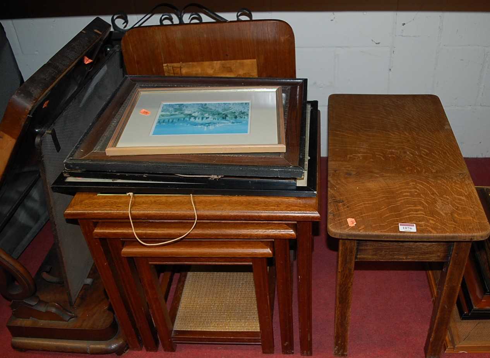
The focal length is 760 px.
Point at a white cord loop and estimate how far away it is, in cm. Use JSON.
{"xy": [164, 242], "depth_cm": 169.0}
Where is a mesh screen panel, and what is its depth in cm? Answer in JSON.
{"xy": [55, 166], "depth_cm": 172.3}
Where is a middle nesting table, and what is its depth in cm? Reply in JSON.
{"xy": [206, 254], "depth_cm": 168.7}
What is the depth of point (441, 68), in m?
2.35
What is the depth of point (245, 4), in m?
2.21
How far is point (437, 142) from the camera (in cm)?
185.1
